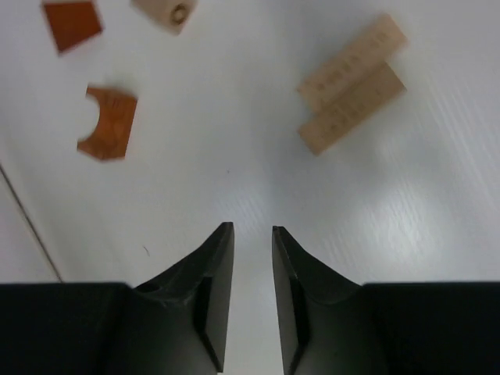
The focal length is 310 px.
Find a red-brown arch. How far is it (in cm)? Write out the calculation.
Position in the image: (108, 123)
Endpoints: (100, 160), (113, 87)
Size in the image = √((113 - 100)² + (160 - 87)²) = 74 px
True size ≈ 6.4 cm
Depth = focal length · true size / size in the image = 310 · 6.4 / 74 = 26.8 cm
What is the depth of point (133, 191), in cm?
29.8
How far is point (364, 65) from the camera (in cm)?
20.6
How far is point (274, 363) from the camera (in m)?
0.289
